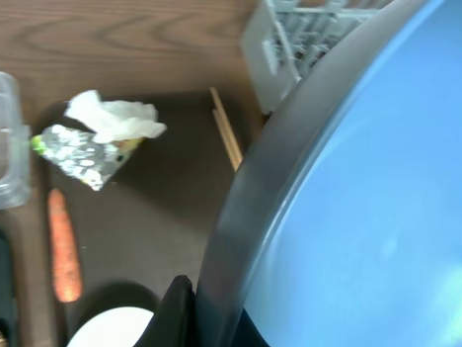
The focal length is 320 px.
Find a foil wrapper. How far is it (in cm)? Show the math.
Position in the image: (90, 161)
Endpoints: (31, 145), (117, 167)
Apparent span = √((117 - 31)² + (167 - 145)²) = 89 px
Actual span ≈ 10.7 cm
Depth = focal length × actual span / apparent span = 320 × 10.7 / 89 = 38.5 cm
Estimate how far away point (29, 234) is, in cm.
37.9
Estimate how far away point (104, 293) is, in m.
0.377
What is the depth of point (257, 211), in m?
0.070
